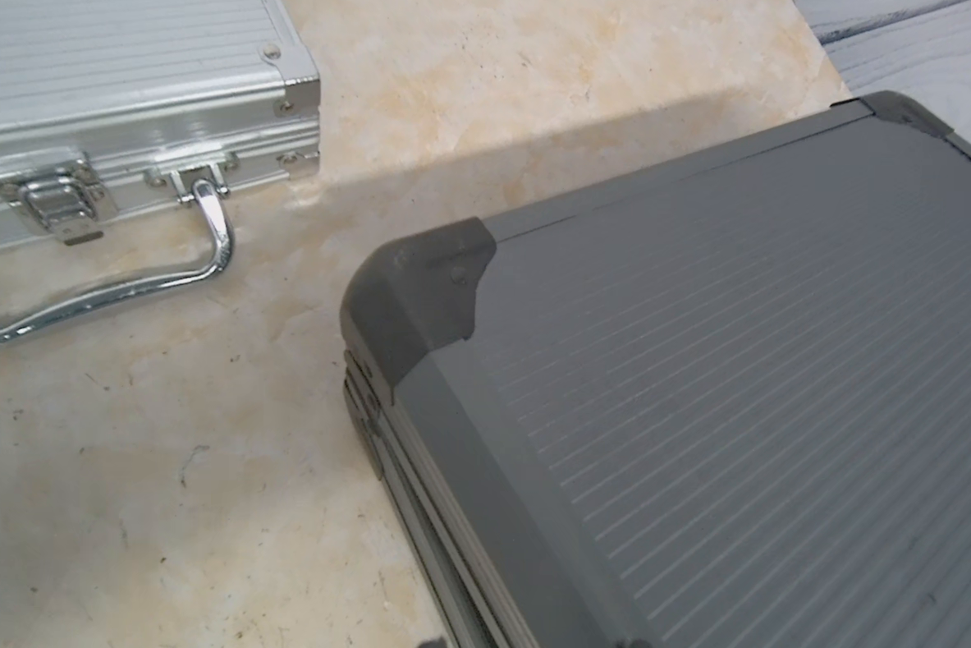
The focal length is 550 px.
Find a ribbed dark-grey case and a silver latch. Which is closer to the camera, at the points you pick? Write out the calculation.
Ribbed dark-grey case: at (776, 406), depth ≈ 17.1 cm
Silver latch: at (48, 184), depth ≈ 19.6 cm
Depths: 17.1 < 19.6
Closer to the camera: ribbed dark-grey case
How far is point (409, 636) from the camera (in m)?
0.22
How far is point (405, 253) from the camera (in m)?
0.17
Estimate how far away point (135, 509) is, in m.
0.20
